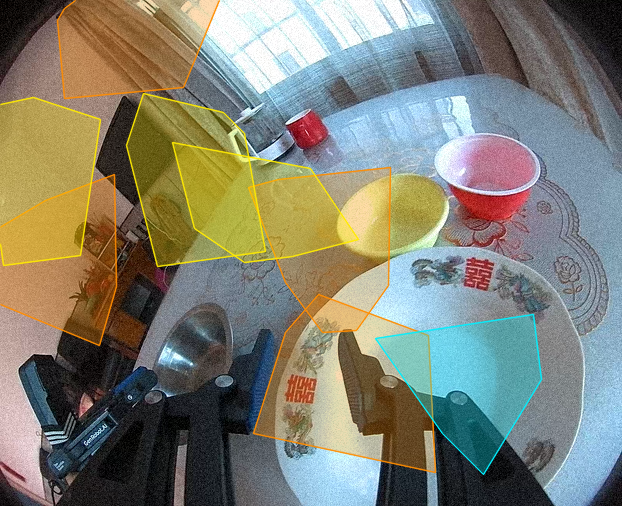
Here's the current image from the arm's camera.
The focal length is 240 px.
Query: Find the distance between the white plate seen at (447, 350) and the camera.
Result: 5.4 in
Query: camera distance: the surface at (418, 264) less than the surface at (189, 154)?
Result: yes
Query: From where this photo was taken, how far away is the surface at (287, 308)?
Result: 10.8 in
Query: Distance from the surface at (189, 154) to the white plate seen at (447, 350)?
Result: 65.4 in
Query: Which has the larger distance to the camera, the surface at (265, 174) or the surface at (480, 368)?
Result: the surface at (265, 174)
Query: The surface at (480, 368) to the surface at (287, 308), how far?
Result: 8.2 in
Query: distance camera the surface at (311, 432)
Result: 5.3 in
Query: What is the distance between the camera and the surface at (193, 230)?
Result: 73.2 in
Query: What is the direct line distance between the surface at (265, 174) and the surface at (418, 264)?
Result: 22.3 in
